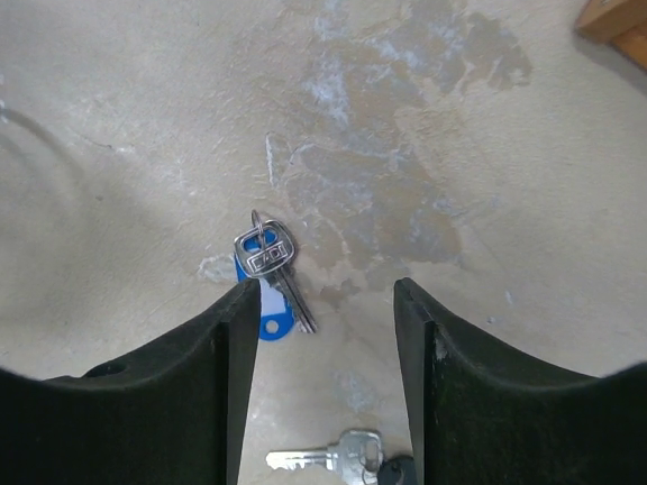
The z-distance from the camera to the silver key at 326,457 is 202 mm.
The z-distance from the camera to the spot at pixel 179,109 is 189 mm.
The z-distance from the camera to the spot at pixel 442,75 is 190 mm.
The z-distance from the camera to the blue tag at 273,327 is 196 mm.
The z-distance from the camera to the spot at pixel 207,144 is 190 mm.
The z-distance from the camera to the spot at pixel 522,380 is 67 mm.
